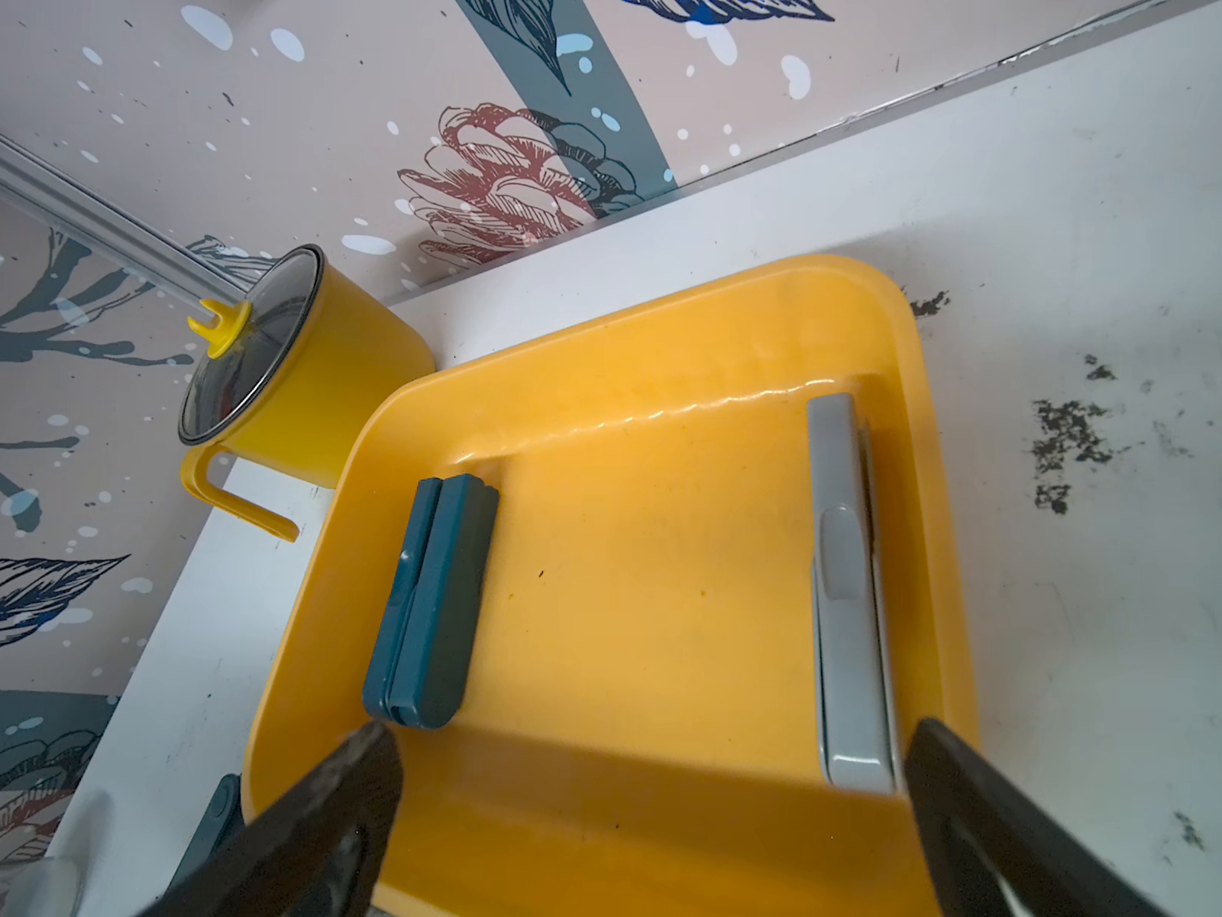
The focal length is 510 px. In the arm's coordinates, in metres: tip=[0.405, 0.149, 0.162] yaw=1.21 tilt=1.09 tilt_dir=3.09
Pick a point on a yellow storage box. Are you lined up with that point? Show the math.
Yellow storage box: at (636, 318)
Going straight down, the gripper lands at: (820, 767)
Error right in the image ≈ -0.053 m
Error up in the image ≈ 0.188 m
Image right, in the arm's axes = (cos(yaw), sin(yaw)) = (cos(1.21), sin(1.21)) = (0.353, 0.936)
Image up, in the arm's axes = (-sin(yaw), cos(yaw)) = (-0.936, 0.353)
Move = error right · image right + error up · image up = -0.053 · (0.353, 0.936) + 0.188 · (-0.936, 0.353) = (-0.195, 0.017) m
Target = tip + move = (0.405, 0.149) + (-0.195, 0.017) = (0.210, 0.166) m
Length of the move = √((-0.195)² + 0.017²) = 0.196 m
Lined up (within 0.02 m)? 0.196 ≥ 0.02, so no
